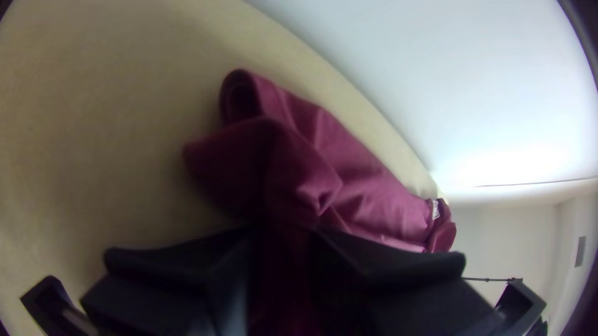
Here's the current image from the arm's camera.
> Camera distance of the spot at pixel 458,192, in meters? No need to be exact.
0.99m
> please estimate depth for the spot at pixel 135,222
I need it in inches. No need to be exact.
3in
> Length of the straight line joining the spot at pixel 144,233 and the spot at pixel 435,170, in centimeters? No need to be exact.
93cm
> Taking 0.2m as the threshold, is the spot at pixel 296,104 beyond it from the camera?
no
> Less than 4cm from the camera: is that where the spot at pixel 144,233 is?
no
